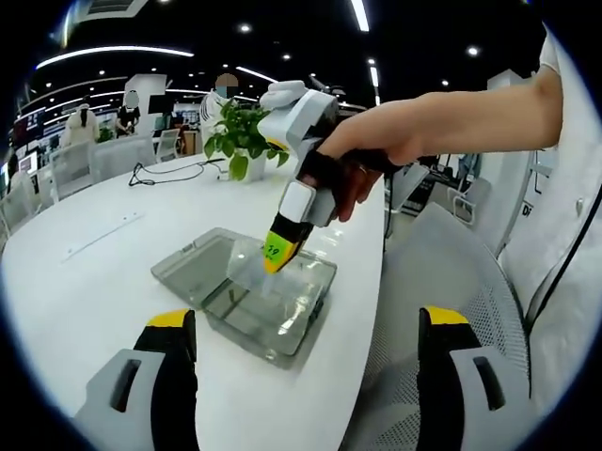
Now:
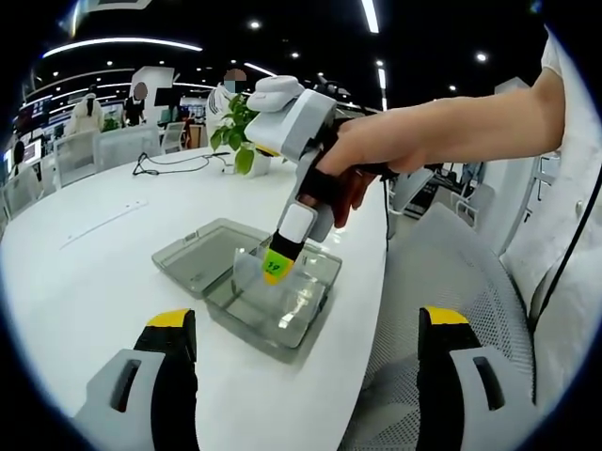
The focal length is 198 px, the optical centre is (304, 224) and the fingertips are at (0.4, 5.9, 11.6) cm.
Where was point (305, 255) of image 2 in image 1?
[300, 261]
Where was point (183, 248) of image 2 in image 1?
[181, 259]
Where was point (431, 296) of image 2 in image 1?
[428, 298]
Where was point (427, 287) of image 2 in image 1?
[424, 289]
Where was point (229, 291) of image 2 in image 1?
[227, 301]
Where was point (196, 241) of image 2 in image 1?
[193, 252]
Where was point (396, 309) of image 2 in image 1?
[392, 312]
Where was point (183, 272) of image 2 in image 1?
[182, 284]
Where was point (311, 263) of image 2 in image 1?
[308, 269]
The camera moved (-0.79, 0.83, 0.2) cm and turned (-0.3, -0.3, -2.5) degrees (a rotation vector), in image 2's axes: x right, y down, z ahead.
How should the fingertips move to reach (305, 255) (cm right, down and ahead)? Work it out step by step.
Same point in image 1: (300, 261)
Lens distortion: small
Without the rotation = (300, 261) rotated by (0.3, 0.3, 2.5) degrees = (299, 260)
Shift in x = 299 - 305 = -6 px, too small to triangulate
Estimated depth ≈ 30.0 cm
Right of the camera ≈ 0.0 cm
Down from the camera ≈ 4.7 cm
Offset = (right, down, depth) - fingertips = (0.0, 4.7, 30.0) - (0.4, 5.9, 11.6) = (-0.4, -1.2, 18.4) cm
Between the fingers? no
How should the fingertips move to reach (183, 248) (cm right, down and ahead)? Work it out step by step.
Same point in image 1: (181, 259)
Lens distortion: too large to triangulate
Estimated depth ≈ 26.4 cm
Right of the camera ≈ -18.7 cm
Down from the camera ≈ 3.7 cm
Offset = (right, down, depth) - fingertips = (-18.7, 3.7, 26.4) - (0.4, 5.9, 11.6) = (-19.1, -2.2, 14.8) cm
Between the fingers? no
